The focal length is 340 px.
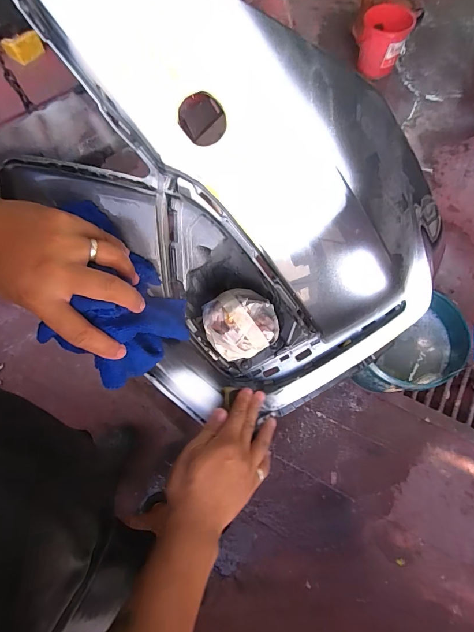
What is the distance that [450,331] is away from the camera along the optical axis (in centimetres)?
103.5

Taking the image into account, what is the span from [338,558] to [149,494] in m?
0.644

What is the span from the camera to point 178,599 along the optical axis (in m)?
0.292

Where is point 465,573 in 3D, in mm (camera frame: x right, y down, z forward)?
(697, 789, 1001)

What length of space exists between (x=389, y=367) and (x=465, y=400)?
51.2 cm

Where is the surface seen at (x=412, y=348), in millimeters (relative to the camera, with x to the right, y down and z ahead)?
(543, 99, 1030)

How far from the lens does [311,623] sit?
3.287ft

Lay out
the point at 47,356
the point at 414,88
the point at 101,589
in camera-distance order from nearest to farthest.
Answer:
the point at 101,589, the point at 47,356, the point at 414,88

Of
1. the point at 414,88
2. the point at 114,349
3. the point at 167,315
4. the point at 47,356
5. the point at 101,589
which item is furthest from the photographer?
the point at 414,88

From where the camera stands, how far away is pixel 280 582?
1.047m

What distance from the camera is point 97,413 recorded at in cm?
128.3

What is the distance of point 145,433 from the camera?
1.165m

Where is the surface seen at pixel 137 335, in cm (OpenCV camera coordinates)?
(-9.6, 1.9, 32.4)

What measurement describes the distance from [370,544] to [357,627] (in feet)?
0.735

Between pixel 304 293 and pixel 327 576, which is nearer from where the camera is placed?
pixel 304 293

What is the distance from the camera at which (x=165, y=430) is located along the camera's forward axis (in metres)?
1.139

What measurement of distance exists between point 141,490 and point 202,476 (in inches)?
36.43

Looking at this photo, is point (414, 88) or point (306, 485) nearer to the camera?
point (306, 485)

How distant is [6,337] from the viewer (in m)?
1.398

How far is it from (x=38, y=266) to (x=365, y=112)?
0.369 m

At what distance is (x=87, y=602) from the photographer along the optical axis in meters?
0.409

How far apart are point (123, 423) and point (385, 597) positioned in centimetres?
101.2

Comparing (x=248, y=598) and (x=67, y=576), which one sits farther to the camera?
(x=248, y=598)
